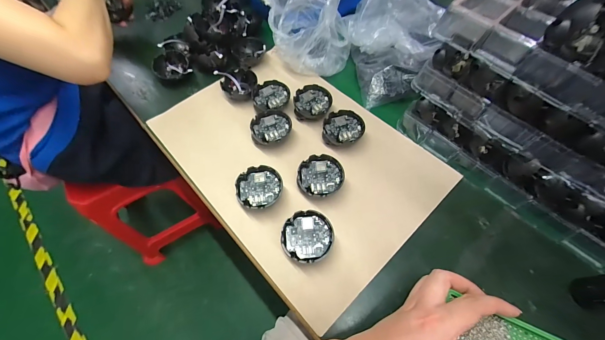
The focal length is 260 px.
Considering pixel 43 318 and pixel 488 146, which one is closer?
pixel 488 146

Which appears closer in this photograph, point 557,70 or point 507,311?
point 507,311

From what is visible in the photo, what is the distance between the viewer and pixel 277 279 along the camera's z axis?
35.6cm

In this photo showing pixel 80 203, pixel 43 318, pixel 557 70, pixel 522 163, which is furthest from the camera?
pixel 43 318

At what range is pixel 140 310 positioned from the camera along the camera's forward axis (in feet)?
3.33

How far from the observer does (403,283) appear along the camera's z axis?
1.139 ft

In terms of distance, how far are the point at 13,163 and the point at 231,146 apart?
1.710ft

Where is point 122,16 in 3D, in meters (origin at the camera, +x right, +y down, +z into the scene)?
(-0.404, -0.344, 0.575)

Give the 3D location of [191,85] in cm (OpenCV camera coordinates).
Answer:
(-25.2, -19.3, 58.2)

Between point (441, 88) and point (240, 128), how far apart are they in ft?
1.15

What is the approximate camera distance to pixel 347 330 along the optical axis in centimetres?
32.4

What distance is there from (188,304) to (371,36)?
1110 millimetres

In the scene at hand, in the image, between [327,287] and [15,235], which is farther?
[15,235]

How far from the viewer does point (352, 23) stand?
21.14 inches

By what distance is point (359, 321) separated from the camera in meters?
0.33

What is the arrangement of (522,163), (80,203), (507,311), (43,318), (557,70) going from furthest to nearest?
(43,318) > (80,203) > (522,163) > (557,70) > (507,311)

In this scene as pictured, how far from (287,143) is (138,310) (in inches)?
40.23

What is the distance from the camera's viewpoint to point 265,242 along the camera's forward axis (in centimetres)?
38.2

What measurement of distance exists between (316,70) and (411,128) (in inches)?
8.91

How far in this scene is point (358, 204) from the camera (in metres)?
0.41

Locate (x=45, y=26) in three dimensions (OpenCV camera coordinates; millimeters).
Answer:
(-366, -205, 365)

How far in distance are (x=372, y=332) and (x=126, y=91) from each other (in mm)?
607

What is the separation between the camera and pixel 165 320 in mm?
995
